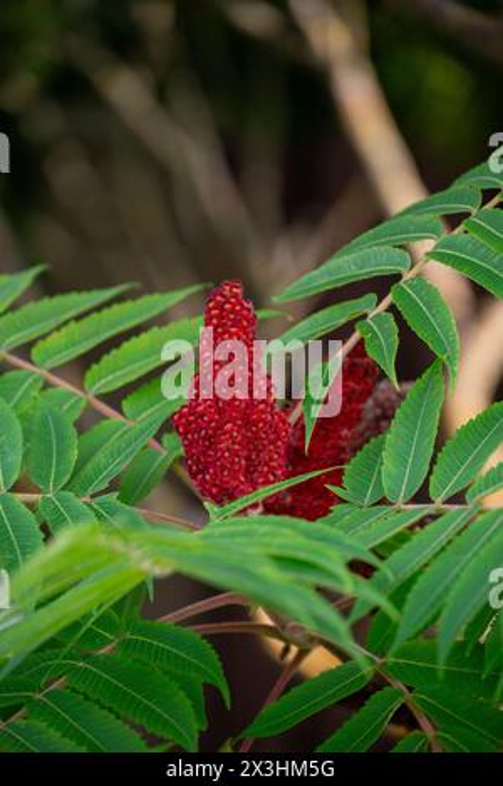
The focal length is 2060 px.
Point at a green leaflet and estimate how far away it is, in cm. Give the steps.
Location: (290, 533)
Edge pixels: (205, 527), (378, 560)
Apparent size = √((378 − 205)² + (560 − 527)²) = 176 px
Physical size ≈ 8.8 cm
Depth = focal length × physical size / apparent size = 2060 × 8.8 / 176 = 103.0 cm
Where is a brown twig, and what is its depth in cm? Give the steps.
Location: (277, 691)
Edge pixels: (242, 751), (302, 651)
Apparent size = √((302 − 242)² + (751 − 651)²) = 117 px
Physical size ≈ 7.4 cm
Depth = focal length × physical size / apparent size = 2060 × 7.4 / 117 = 130.3 cm
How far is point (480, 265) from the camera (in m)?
1.272
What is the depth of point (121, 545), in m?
1.000
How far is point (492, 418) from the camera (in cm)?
117.6
